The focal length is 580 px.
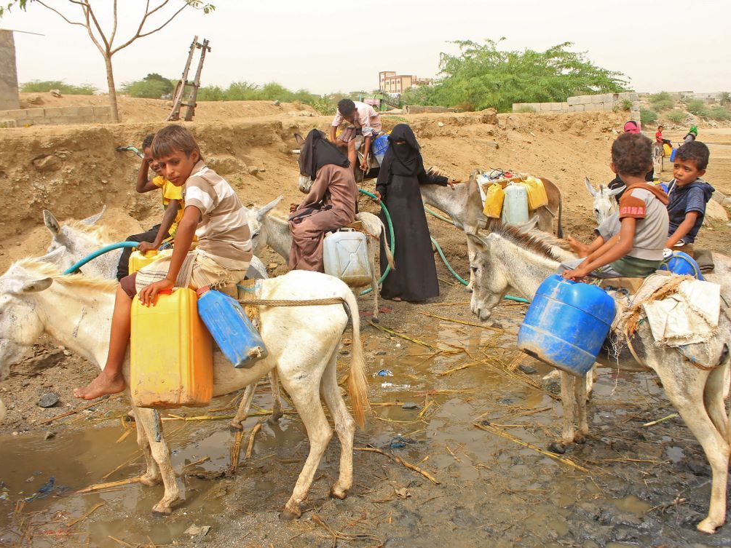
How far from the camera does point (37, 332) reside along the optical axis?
13.5 feet

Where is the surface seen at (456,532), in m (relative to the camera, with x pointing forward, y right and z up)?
(3.82, 0.60, -1.69)

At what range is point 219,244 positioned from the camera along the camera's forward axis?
12.9ft

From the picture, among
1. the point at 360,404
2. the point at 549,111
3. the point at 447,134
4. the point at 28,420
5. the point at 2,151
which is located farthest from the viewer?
the point at 549,111

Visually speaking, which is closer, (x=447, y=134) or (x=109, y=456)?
(x=109, y=456)

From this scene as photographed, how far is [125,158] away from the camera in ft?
29.7

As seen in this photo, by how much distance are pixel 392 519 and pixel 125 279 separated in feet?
7.87

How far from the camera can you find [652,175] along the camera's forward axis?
1032cm

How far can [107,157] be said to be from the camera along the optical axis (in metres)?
8.81

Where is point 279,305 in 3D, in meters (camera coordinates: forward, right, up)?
(3.95, -0.58, -0.21)

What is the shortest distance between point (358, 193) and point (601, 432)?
207 inches

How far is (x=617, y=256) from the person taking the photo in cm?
388

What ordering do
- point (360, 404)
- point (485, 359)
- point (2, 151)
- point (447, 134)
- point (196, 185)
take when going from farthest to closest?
point (447, 134) → point (2, 151) → point (485, 359) → point (360, 404) → point (196, 185)

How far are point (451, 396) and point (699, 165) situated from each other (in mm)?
3097

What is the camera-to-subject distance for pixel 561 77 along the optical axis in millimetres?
21394

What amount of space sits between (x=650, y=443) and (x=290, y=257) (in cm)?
445

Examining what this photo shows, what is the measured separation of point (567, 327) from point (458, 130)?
38.0 feet

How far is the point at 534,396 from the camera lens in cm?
575

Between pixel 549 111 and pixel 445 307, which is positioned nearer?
pixel 445 307

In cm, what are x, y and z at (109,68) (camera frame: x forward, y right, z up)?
(1249, -543, 436)

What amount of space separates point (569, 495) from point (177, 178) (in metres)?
3.50

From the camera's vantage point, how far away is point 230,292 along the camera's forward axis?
402 centimetres
